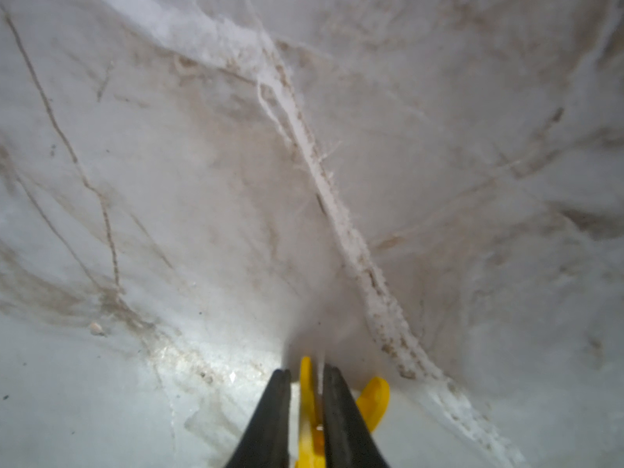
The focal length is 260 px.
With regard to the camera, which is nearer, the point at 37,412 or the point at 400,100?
the point at 400,100

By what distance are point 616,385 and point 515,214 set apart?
65 mm

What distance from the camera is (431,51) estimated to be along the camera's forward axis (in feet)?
0.248

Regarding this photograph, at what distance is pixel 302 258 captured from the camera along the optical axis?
9.1 centimetres

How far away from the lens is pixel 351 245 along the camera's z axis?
0.088m

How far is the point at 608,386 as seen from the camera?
8.8 cm

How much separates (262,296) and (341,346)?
1.31 inches

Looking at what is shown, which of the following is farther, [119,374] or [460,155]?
[119,374]

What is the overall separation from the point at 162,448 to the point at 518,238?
0.157m

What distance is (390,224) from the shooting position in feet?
0.281

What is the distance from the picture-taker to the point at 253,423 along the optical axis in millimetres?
69

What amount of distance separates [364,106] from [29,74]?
113 mm

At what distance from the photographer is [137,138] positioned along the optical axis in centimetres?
8.8

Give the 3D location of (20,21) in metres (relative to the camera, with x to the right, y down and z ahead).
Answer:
(-0.097, -0.065, 0.085)

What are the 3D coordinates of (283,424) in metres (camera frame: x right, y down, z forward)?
(-0.008, 0.052, 0.076)

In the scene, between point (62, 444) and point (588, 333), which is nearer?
point (588, 333)

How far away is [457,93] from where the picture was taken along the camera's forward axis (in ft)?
0.253
